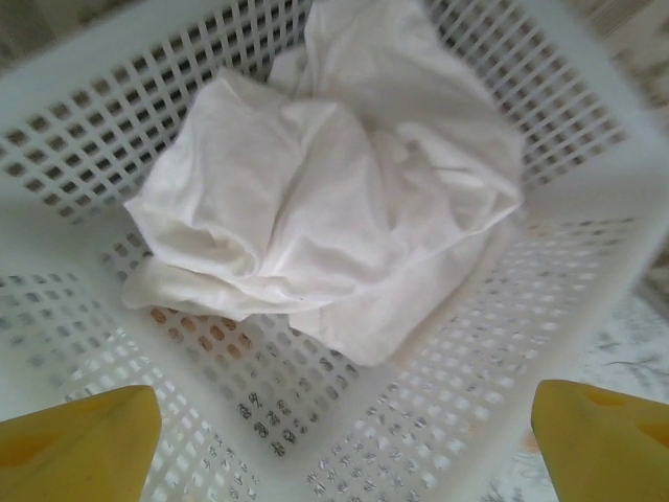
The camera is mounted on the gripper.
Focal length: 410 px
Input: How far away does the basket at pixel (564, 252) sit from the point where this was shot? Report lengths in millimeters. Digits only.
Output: 267
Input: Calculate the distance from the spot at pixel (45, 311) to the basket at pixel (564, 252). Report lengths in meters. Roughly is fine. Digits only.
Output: 0.30
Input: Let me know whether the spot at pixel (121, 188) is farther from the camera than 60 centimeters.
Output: nope
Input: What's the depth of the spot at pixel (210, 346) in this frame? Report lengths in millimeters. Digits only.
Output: 254
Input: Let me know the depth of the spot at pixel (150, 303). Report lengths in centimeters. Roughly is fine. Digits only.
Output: 23
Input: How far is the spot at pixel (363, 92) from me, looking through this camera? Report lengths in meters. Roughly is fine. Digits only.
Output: 0.25
